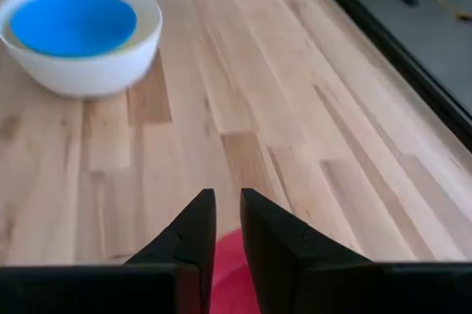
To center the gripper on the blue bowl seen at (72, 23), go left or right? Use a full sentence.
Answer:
The lateral correction needed for the blue bowl seen at (72, 23) is to the left.
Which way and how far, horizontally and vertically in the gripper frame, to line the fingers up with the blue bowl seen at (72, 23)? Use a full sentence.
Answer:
Aligning the claw with the blue bowl seen at (72, 23) in the gripper frame takes 15.7 centimetres to the left and 7.1 centimetres up.
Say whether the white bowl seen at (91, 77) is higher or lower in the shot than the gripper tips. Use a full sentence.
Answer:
The white bowl seen at (91, 77) is higher in the shot.
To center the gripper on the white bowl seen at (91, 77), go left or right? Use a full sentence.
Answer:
The lateral correction needed for the white bowl seen at (91, 77) is to the left.
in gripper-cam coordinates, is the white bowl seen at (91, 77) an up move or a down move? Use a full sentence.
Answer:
To aim directly at the white bowl seen at (91, 77), the end effector must shift, in its own camera frame, up.
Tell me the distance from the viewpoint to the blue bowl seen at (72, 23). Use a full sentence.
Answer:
The blue bowl seen at (72, 23) is at a depth of 34.0 centimetres.
